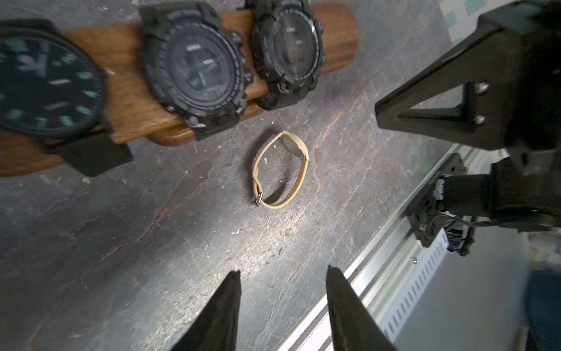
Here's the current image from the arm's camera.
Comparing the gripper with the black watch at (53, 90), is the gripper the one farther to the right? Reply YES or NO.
YES
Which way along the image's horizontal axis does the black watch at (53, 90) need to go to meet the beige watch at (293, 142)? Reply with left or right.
right
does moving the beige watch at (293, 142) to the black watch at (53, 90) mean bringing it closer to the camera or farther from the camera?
closer
